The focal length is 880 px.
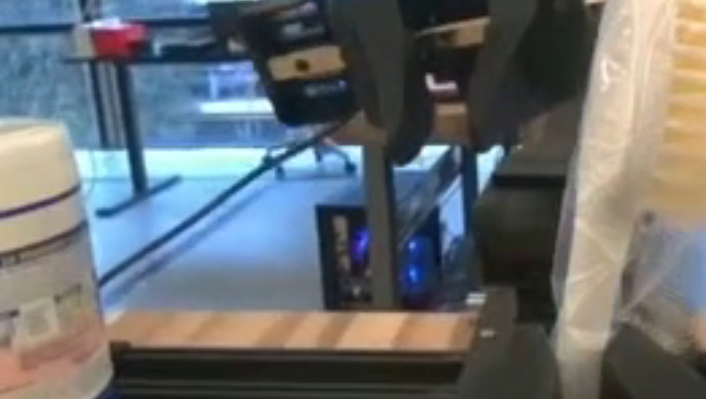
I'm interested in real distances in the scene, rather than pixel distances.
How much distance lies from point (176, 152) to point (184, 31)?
0.700 metres

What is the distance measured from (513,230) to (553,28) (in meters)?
0.201

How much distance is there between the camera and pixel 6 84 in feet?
17.181

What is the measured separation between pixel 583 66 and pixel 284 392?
0.350 metres

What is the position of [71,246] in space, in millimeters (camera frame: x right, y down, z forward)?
(-135, 23, 457)

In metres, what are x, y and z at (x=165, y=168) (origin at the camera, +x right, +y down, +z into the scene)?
(-0.969, -0.165, 4.884)

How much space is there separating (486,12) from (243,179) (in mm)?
4161

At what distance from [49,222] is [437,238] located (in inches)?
85.73

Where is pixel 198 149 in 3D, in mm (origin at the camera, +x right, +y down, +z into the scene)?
(-792, -264, 4827)

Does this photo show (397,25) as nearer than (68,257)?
Yes

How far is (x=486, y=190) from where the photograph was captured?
19.96 inches

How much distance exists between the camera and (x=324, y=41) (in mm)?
358

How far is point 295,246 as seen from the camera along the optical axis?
3.632 metres

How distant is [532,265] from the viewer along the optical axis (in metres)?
0.502

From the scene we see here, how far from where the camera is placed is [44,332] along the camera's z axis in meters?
0.443

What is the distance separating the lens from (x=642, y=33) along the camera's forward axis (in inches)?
3.74

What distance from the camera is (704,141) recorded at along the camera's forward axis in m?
0.097

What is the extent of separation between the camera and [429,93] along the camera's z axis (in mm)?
340

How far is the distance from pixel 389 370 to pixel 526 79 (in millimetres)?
341
